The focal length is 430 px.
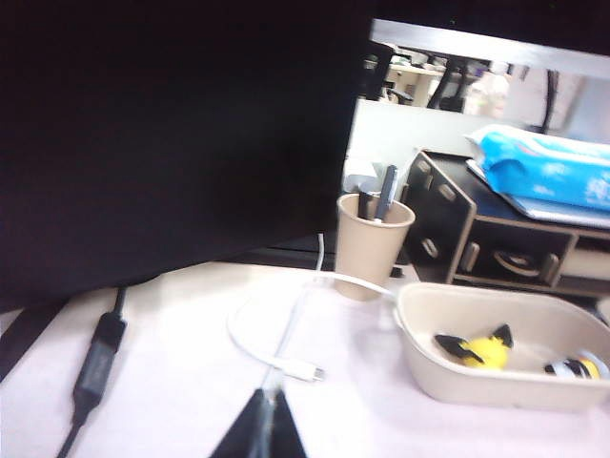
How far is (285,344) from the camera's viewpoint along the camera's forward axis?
0.370 m

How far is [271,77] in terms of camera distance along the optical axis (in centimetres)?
33.6

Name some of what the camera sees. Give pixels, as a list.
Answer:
- white cable (275, 356)

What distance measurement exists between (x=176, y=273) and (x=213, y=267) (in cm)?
3.8

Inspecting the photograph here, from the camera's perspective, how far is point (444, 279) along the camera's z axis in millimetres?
436

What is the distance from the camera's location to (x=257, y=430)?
0.083m

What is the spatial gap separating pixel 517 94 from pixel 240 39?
18.84 inches

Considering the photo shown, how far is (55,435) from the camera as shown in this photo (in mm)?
267

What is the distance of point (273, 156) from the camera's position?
376 millimetres

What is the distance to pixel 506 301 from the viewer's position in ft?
1.333

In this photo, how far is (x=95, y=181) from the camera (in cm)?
29.7

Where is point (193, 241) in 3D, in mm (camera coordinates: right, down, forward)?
(-103, 10, 372)

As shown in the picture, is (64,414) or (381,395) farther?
(381,395)

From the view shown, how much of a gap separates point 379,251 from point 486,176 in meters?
0.138

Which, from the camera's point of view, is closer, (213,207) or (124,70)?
(124,70)

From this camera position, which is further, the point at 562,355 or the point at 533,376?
the point at 562,355

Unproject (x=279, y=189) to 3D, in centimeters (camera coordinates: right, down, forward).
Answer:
(-3.1, -3.8, 40.0)

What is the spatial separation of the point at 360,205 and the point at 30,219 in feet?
0.949
